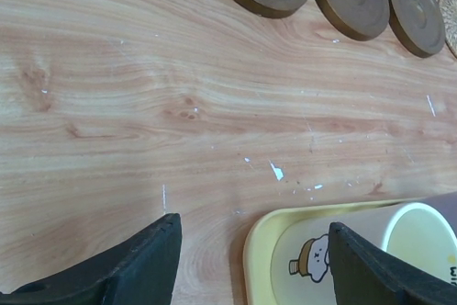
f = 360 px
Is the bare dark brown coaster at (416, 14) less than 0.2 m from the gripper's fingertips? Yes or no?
No
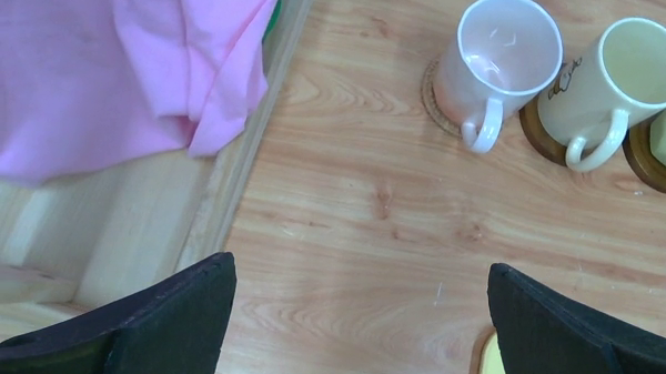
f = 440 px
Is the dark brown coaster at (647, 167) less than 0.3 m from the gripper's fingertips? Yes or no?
No
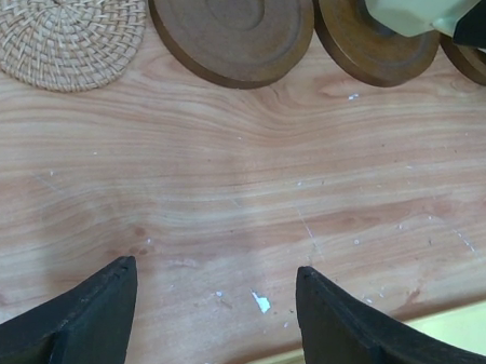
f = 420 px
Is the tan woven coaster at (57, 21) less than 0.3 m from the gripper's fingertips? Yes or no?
Yes
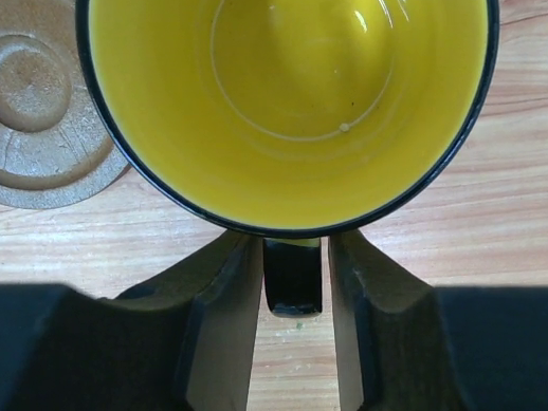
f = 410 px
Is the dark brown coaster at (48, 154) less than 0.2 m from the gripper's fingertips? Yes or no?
Yes
